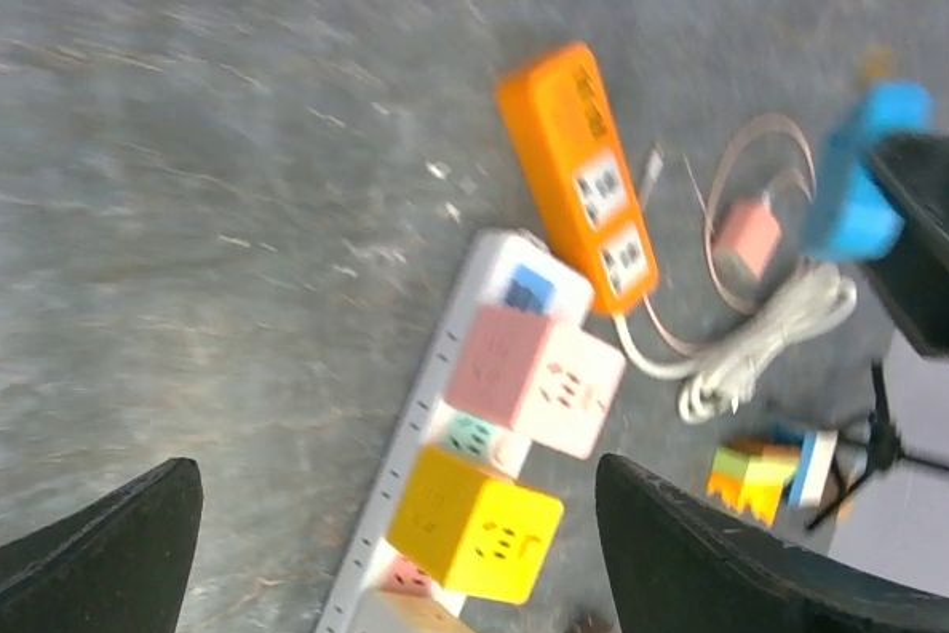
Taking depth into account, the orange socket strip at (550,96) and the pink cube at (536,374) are sixteen centimetres apart.
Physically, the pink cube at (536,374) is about eight centimetres in length.
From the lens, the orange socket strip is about thirty-seven centimetres away.
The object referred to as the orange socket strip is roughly sixteen centimetres long.
